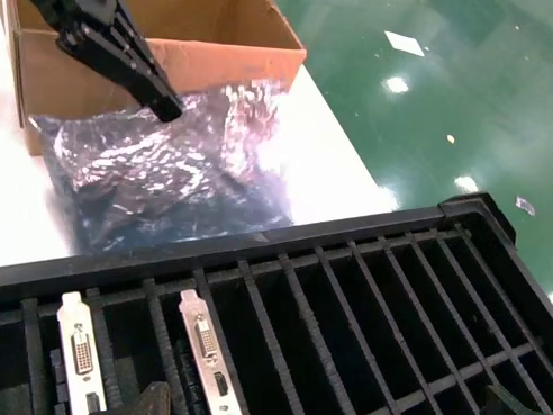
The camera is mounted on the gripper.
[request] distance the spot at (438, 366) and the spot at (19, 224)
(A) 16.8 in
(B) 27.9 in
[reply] A
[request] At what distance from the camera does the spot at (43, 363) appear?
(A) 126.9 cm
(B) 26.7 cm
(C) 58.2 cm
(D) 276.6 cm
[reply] B
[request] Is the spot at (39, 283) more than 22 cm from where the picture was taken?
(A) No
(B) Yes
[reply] B
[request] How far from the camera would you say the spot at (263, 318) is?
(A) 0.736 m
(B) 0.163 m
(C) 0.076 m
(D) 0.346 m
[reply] D
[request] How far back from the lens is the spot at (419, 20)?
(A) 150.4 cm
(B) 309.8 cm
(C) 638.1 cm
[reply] B
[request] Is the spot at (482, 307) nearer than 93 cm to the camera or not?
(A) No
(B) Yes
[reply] B
